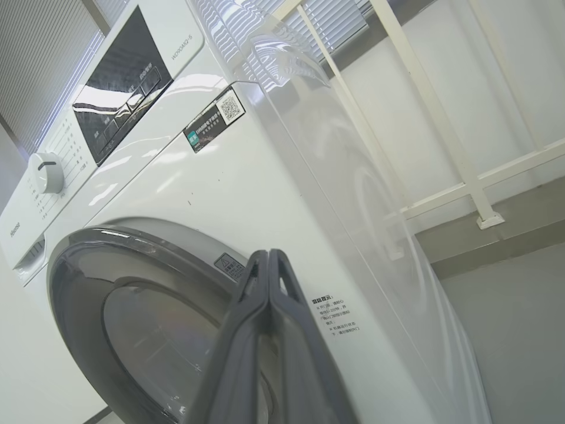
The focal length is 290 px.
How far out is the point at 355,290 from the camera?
25.8 cm

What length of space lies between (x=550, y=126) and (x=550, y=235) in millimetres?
320

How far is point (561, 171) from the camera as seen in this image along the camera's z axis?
985 mm

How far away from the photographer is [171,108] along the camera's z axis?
0.875 feet

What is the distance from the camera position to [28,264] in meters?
0.465

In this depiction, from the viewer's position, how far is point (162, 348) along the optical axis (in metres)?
0.484

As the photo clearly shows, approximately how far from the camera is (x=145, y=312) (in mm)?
460

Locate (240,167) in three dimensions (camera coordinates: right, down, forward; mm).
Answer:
(-36, -38, 247)

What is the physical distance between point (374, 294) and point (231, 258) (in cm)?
13.9

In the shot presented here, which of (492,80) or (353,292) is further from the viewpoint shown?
(492,80)

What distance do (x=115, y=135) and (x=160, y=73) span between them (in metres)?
0.095

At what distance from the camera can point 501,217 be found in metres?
0.957

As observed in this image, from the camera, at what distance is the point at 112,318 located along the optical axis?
0.455 metres

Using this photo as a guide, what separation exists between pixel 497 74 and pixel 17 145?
2.495m

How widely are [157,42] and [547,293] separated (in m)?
0.945

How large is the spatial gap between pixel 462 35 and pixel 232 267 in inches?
39.86

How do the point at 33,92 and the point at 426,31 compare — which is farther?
the point at 33,92

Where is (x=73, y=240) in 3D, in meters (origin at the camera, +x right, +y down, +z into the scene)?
(-0.248, 0.034, 0.322)

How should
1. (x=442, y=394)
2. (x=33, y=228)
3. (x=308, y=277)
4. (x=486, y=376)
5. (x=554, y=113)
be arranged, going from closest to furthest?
(x=308, y=277)
(x=442, y=394)
(x=33, y=228)
(x=486, y=376)
(x=554, y=113)

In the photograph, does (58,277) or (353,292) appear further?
(58,277)

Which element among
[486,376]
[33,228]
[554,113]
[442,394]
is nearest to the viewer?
[442,394]

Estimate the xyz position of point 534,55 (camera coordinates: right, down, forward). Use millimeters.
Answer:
(706, -438, 825)

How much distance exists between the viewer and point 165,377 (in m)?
0.487
